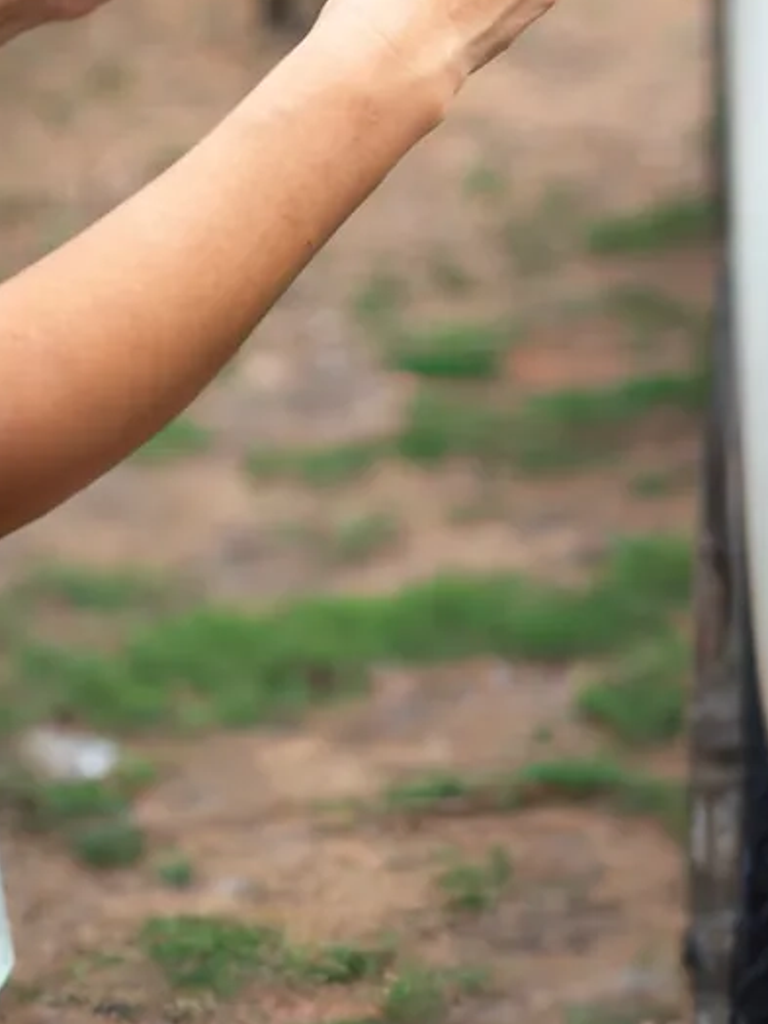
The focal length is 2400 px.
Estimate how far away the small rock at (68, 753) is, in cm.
364.6
